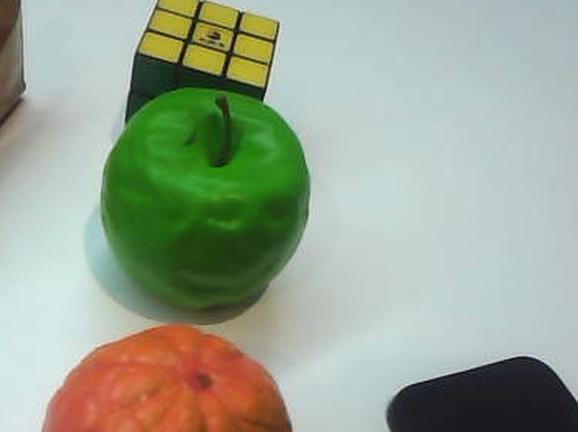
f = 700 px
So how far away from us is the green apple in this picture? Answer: I'd estimate 23.2 cm.
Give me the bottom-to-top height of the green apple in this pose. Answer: Its top is 7.0 cm up.
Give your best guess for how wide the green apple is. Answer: Around 7.3 cm, I'd say.
